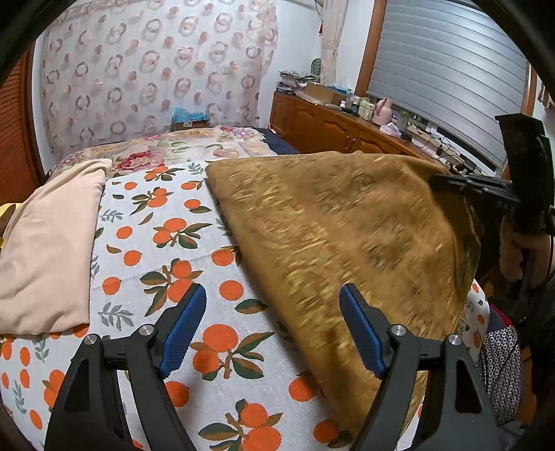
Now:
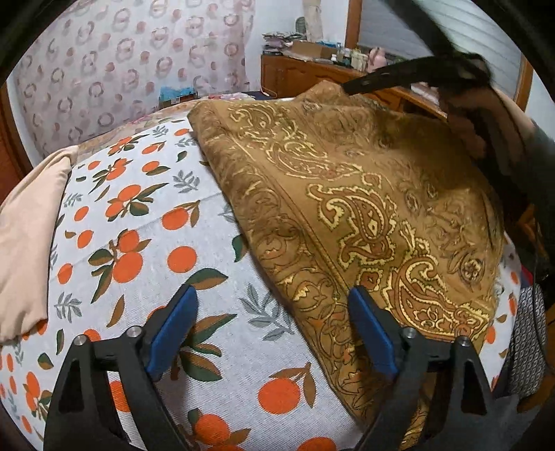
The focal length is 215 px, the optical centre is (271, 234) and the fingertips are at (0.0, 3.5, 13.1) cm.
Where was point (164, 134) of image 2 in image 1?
[200, 173]
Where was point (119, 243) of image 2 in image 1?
[172, 269]
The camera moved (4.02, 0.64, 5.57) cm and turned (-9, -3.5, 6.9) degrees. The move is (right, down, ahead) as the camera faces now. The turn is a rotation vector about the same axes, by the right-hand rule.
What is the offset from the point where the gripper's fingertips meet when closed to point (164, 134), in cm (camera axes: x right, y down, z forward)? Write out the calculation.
Same point in image 1: (200, 173)
Lens distortion: too large to triangulate
Depth: about 23.1 cm
Right of the camera: about -13.9 cm
Down from the camera: about -13.0 cm
Offset = (right, down, depth) - fingertips = (-13.9, -13.0, 23.1) - (0.0, 3.5, 13.1) = (-13.9, -16.5, 10.0) cm
Between the fingers? no
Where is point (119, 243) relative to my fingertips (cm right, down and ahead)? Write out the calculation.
Same point in image 1: (172, 269)
Lens distortion: too large to triangulate
Depth: about 13.7 cm
Right of the camera: about -11.9 cm
Down from the camera: about 0.7 cm
Offset = (right, down, depth) - fingertips = (-11.9, 0.7, 13.7) - (0.0, 3.5, 13.1) = (-11.9, -2.8, 0.6) cm
Between the fingers? no
